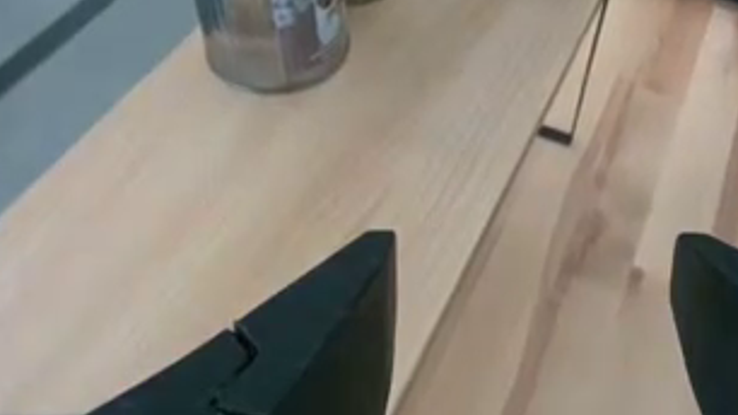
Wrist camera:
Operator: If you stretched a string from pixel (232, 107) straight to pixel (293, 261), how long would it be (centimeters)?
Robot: My estimate is 10 cm.
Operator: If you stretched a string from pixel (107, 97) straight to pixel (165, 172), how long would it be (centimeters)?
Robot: My estimate is 160 cm.
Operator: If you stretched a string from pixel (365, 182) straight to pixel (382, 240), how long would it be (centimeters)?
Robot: My estimate is 27 cm.
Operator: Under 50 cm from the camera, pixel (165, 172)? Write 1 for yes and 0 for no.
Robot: 1
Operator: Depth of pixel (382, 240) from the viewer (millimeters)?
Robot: I'd estimate 105 mm.
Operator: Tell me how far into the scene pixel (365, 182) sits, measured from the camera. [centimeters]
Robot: About 37 cm.
